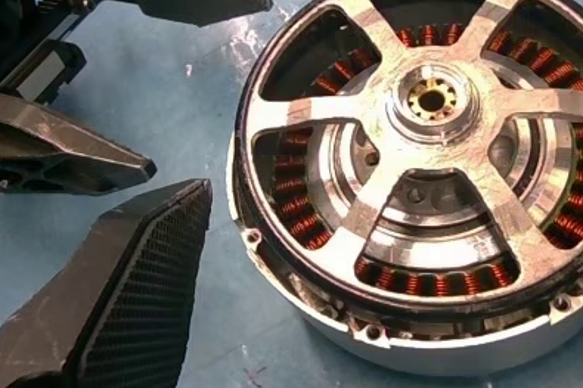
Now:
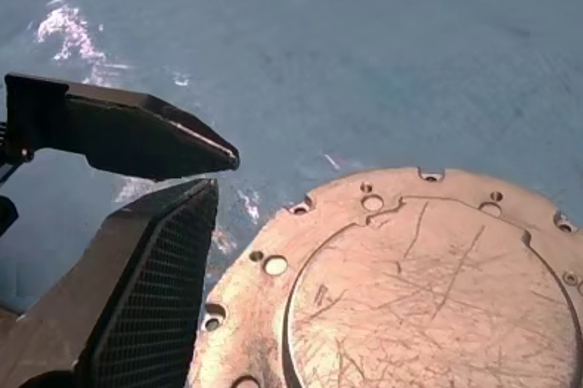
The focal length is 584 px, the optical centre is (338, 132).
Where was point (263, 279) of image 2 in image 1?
moved
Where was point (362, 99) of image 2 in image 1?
out of view
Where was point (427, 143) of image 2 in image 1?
out of view
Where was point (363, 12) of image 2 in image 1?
out of view
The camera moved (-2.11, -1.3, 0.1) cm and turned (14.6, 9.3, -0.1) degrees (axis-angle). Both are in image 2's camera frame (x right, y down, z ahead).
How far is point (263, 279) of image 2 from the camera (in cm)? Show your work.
In image 1: it moved, so can't triangulate
Estimated depth: about 11.1 cm
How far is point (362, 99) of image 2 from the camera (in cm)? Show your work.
In image 1: out of view, so can't triangulate
Estimated depth: about 25.1 cm
